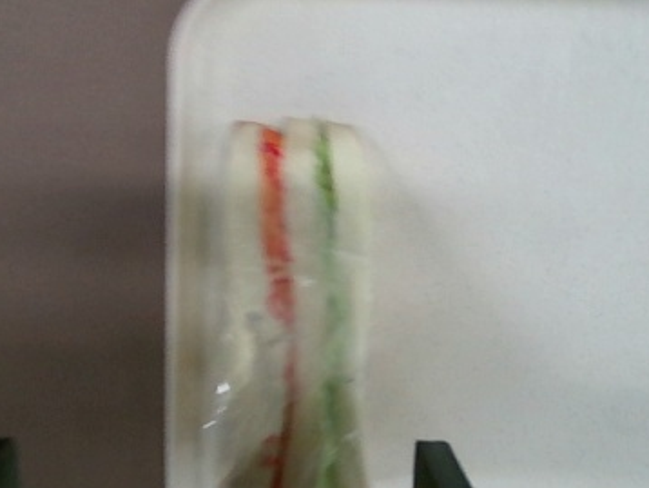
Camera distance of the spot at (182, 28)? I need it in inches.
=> Close to 10.5 inches.
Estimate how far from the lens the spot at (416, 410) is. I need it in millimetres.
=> Its depth is about 288 millimetres.
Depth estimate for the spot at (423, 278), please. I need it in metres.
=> Depth: 0.277 metres.
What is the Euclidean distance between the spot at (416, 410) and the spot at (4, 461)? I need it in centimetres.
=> It comes to 18.1 centimetres.
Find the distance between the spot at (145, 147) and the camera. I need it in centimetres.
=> About 28.2 centimetres.
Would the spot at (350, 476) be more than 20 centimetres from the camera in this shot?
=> yes
